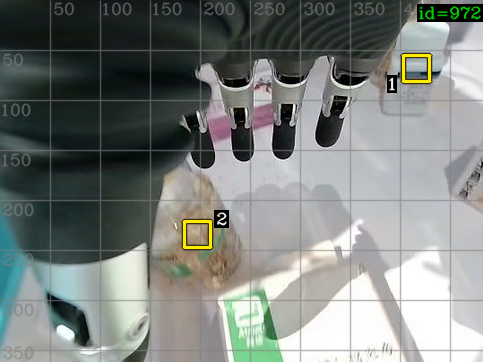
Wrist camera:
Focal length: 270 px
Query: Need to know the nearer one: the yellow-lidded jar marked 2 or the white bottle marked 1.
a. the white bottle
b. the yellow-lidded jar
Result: b. the yellow-lidded jar
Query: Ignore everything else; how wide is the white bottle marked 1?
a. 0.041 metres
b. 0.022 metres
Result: a. 0.041 metres
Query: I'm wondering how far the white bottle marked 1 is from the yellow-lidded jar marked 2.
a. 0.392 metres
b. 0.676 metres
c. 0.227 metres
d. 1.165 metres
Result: c. 0.227 metres
